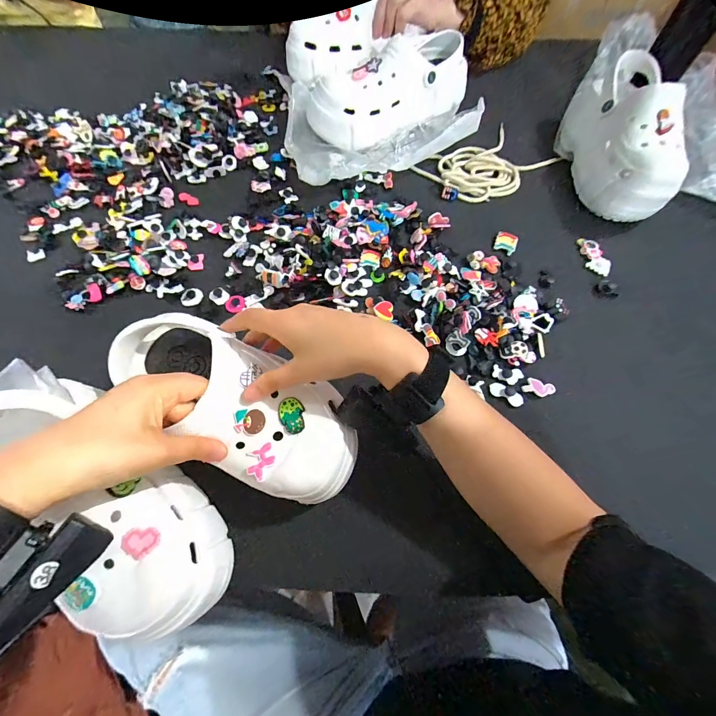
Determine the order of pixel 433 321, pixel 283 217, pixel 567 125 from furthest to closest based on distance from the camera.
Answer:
pixel 567 125
pixel 283 217
pixel 433 321

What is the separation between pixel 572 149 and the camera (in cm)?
52.0

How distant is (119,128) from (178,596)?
69.2 centimetres

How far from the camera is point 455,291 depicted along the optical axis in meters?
0.423

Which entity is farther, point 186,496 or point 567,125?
point 567,125

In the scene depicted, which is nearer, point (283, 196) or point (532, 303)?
point (532, 303)

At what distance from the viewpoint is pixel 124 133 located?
1.808 ft

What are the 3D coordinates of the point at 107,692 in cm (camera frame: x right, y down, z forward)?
(-37.7, 50.3, 49.9)

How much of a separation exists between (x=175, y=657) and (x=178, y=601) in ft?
0.955

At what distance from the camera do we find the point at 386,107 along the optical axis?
1.655 ft

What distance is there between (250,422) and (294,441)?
0.041 m

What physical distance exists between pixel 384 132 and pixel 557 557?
1.929 feet

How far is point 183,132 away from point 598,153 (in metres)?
0.638

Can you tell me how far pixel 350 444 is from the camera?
0.292 meters

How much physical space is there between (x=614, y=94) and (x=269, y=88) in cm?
57.9

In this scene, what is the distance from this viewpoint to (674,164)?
43.0cm

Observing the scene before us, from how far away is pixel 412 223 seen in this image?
0.480 metres

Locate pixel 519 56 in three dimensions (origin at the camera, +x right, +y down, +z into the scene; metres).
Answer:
(0.318, -0.595, 0.654)

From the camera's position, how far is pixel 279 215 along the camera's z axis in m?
0.483

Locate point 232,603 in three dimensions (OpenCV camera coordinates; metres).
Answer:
(-0.182, 0.356, 0.480)

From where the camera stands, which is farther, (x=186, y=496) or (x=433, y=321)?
(x=433, y=321)

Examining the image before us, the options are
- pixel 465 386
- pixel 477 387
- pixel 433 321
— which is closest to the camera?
pixel 465 386

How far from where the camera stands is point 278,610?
0.478 metres
